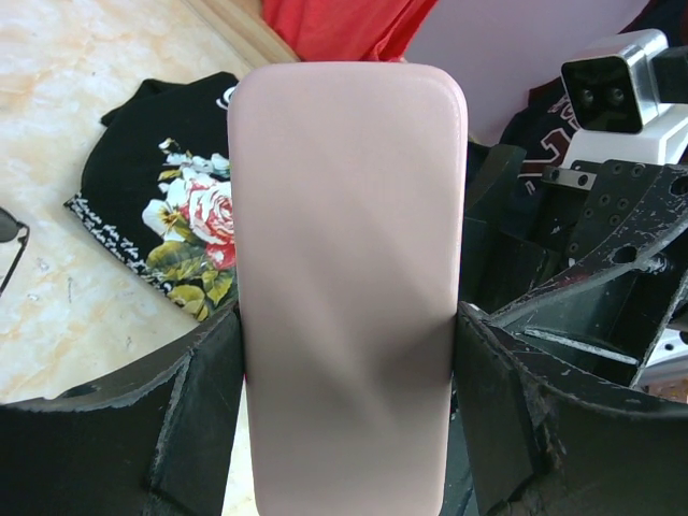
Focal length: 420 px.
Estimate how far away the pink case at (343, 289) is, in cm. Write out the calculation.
Real size ≈ 6.5 cm
Endpoints: (239, 289), (457, 289)
Apparent size = 457 - 239 = 218 px
Distance = focal length × real size / apparent size = 420 × 6.5 / 218 = 12.5 cm
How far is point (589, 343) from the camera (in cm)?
16.6
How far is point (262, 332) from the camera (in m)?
0.13
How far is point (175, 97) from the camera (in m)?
0.40
